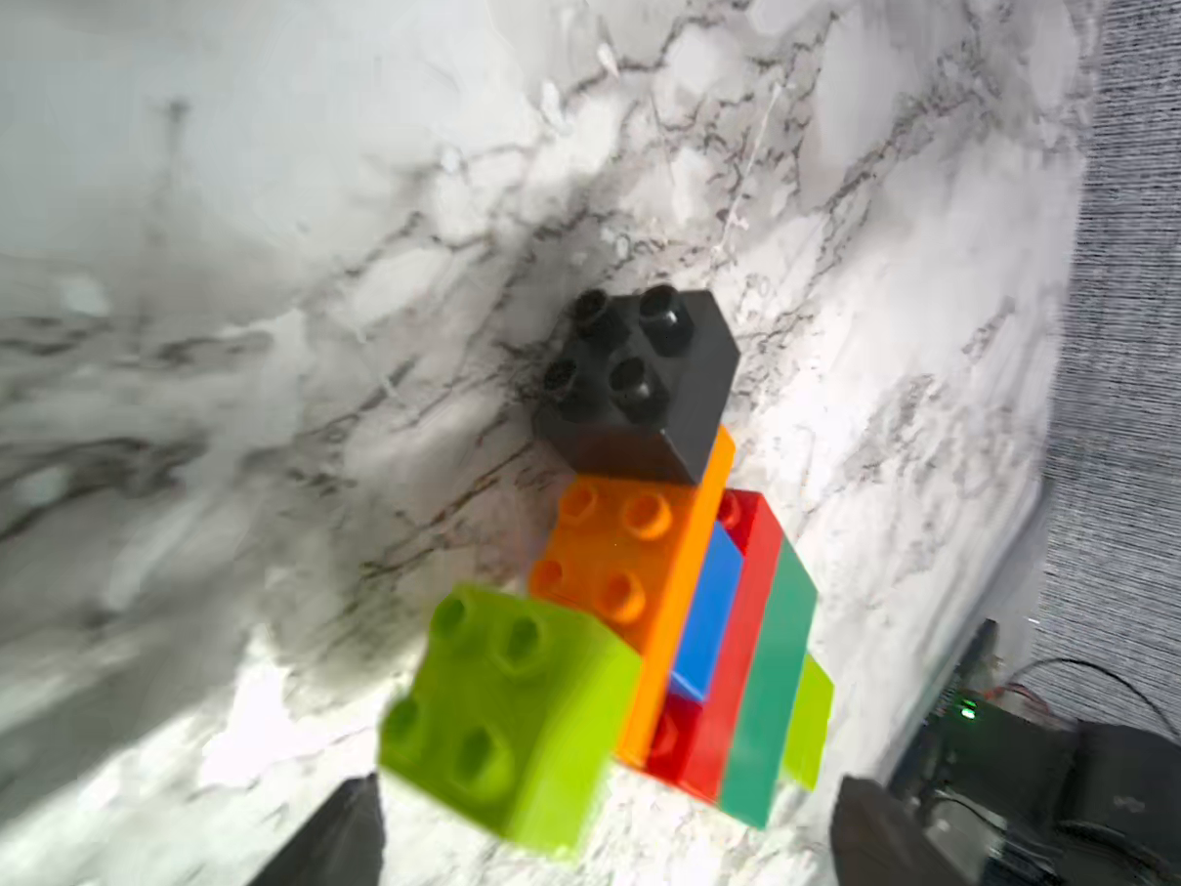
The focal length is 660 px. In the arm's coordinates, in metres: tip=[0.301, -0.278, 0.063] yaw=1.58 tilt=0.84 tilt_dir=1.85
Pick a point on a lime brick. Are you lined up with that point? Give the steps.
Lime brick: at (513, 715)
Going straight down, the gripper lands at: (412, 665)
Offset right in the picture ~ -0.011 m, after correcting for the viewing angle (in raw pixels, the point is right of the landing spot)
Offset up in the picture ~ 0.018 m, after correcting for the viewing angle (in raw pixels, the point is below the landing spot)
Picture right, in the arm's axes = (cos(yaw), sin(yaw)) = (cos(1.58), sin(1.58)) = (-0.009, 1.000)
Picture up, in the arm's axes = (-sin(yaw), cos(yaw)) = (-1.000, -0.009)
Move = offset right * picture right + offset up * picture up = -0.011 * (-0.009, 1.000) + 0.018 * (-1.000, -0.009) = (-0.018, -0.011) m
New position = tip + move = (0.301, -0.278) + (-0.018, -0.011) = (0.283, -0.289) m
Length of the move = sqrt((-0.018)**2 + (-0.011)**2) = 0.021 m
Lined up (within 0.02 m)? 0.021 >= 0.02, so no
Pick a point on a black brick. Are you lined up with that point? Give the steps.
Black brick: at (638, 380)
Going straight down, the gripper lands at: (412, 665)
Offset right in the picture ~ 0.026 m
Offset up in the picture ~ 0.054 m
Picture right, in the arm's axes = (cos(yaw), sin(yaw)) = (cos(1.58), sin(1.58)) = (-0.009, 1.000)
Picture up, in the arm's axes = (-sin(yaw), cos(yaw)) = (-1.000, -0.009)
Move = offset right * picture right + offset up * picture up = 0.026 * (-0.009, 1.000) + 0.054 * (-1.000, -0.009) = (-0.054, 0.026) m
New position = tip + move = (0.301, -0.278) + (-0.054, 0.026) = (0.247, -0.252) m
Length of the move = sqrt((-0.054)**2 + 0.026**2) = 0.060 m
Lined up (within 0.02 m)? 0.060 >= 0.02, so no
